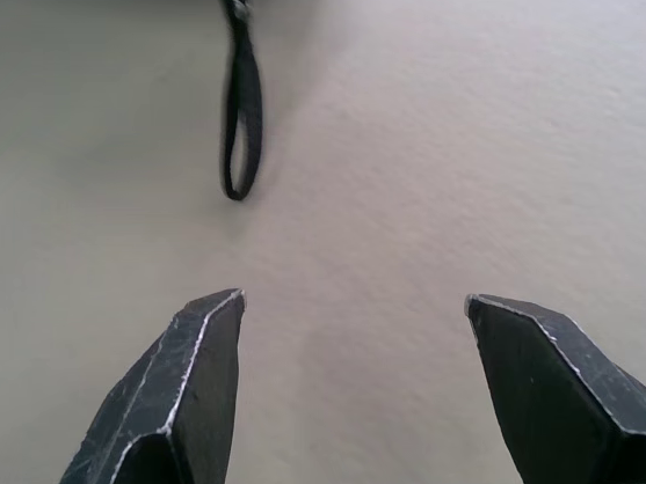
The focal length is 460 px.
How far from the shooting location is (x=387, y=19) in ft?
0.590

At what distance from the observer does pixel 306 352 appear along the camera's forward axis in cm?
12.5

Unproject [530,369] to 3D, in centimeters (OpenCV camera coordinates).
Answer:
(3.5, 2.1, 7.5)

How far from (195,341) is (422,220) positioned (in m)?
0.089

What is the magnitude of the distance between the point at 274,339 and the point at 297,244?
0.101 ft

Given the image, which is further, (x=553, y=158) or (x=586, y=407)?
(x=553, y=158)

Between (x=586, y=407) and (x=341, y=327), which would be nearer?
(x=586, y=407)

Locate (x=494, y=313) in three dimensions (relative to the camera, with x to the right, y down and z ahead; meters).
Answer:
(0.035, 0.015, 0.093)

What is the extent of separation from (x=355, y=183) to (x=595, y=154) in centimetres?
7.5

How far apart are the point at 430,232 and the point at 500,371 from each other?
58 millimetres

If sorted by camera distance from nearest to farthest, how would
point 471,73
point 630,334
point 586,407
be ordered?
point 586,407 → point 630,334 → point 471,73

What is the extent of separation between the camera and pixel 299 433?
0.114 meters

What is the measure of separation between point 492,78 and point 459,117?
0.021 meters

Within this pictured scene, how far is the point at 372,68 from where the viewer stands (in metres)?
0.169

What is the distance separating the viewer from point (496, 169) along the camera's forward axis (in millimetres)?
145

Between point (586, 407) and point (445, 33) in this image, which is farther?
point (445, 33)

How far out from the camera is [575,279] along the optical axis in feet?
0.410

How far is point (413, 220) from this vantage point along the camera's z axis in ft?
0.463

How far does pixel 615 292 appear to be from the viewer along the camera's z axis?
0.400 feet

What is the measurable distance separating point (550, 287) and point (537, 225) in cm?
2.0

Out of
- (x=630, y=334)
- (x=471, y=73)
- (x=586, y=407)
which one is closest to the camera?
(x=586, y=407)

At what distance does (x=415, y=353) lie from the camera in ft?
0.394

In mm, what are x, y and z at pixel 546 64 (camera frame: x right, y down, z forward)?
(78, -62, 160)
